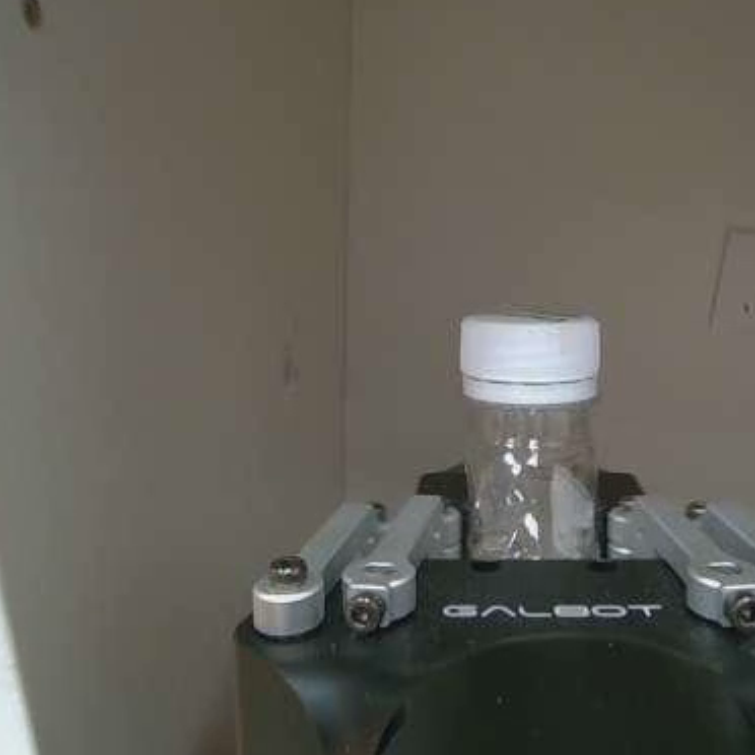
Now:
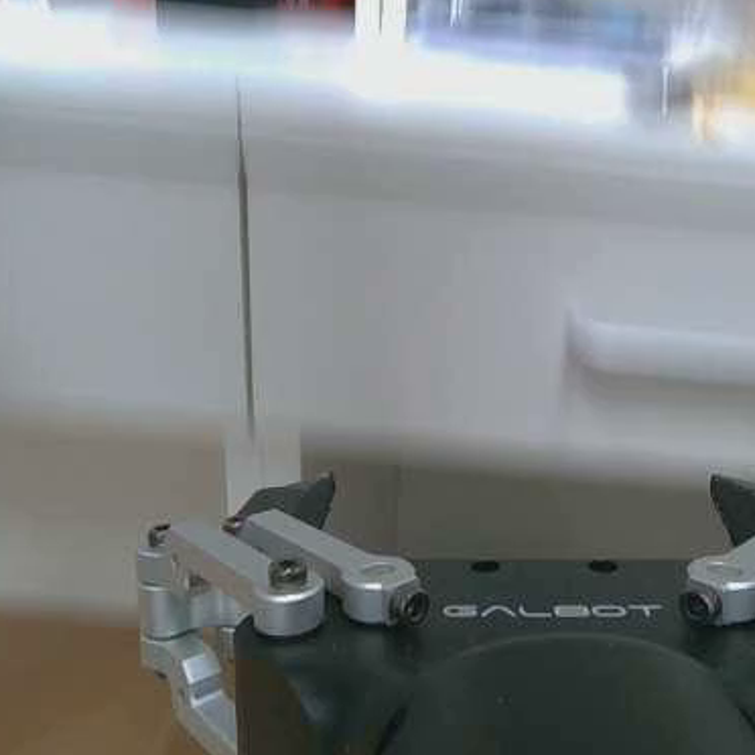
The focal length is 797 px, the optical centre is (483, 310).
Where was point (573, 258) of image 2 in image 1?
out of view
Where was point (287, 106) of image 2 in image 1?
out of view
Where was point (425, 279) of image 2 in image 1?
out of view
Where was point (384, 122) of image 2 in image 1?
out of view
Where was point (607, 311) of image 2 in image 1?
out of view
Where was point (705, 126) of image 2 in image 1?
out of view
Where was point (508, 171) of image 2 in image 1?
out of view
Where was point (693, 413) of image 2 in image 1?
out of view
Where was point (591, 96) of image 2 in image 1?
out of view
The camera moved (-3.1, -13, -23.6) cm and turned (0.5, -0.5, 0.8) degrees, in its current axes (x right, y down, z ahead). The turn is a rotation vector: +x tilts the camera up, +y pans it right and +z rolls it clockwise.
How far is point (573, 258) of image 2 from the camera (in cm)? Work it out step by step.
Same point in image 1: out of view, so can't triangulate
Depth by eye ≈ 31.4 cm
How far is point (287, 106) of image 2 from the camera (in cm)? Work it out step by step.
Same point in image 1: out of view, so can't triangulate
Depth by eye ≈ 29.4 cm
